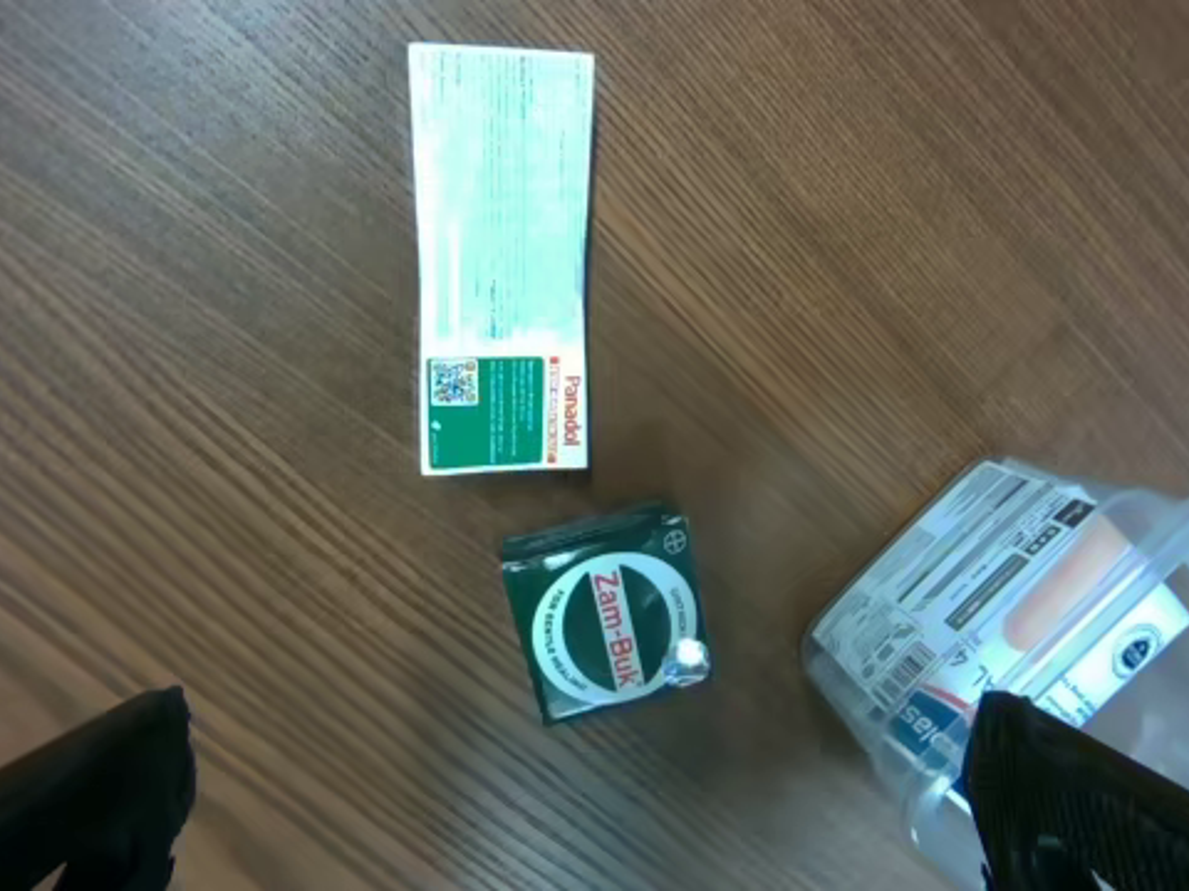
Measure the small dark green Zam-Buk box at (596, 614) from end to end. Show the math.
Physical span ≈ 6.1 cm
Edges: (518, 634), (698, 589)
Span in the image = √((698 − 518)² + (634 − 589)²) = 186 px
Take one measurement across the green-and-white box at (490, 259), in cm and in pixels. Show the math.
Physical span ≈ 4.6 cm
Edges: (419, 259), (583, 259)
Span in the image = 583 − 419 = 164 px
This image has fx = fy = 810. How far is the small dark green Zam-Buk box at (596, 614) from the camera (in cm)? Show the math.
Depth = focal length × physical span ÷ span in the image = 810 × 6.1 ÷ 186 = 26.6 cm
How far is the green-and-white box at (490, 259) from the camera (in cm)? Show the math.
Depth = focal length × physical span ÷ span in the image = 810 × 4.6 ÷ 164 = 22.7 cm
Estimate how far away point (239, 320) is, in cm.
24.7
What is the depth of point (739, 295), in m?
0.273
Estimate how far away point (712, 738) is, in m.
0.311
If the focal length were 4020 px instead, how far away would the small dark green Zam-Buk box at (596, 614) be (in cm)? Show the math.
Depth = focal length × physical span ÷ span in the image = 4020 × 6.1 ÷ 186 = 131.8 cm
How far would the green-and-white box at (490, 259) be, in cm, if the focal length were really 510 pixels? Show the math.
Depth = focal length × physical span ÷ span in the image = 510 × 4.6 ÷ 164 = 14.3 cm
